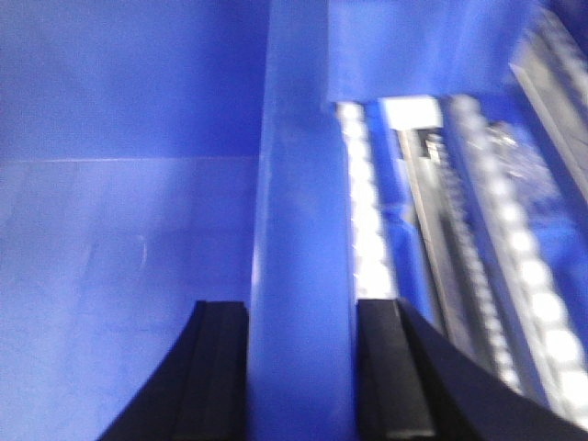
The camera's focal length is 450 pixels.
depth from camera for the spot at (63, 16)
In centimeters, please. Answer in a sentence.
The spot at (63, 16) sits about 22.1 cm away.
Estimate the camera's range to the spot at (556, 348). In centimeters, please. Tell me briefly.
Estimated at 37.9 cm.
What's the extra depth of the spot at (549, 146) beyond the spot at (125, 123)? In centimeters, please. Answer in a sentence.
I'd say 20.0 cm.
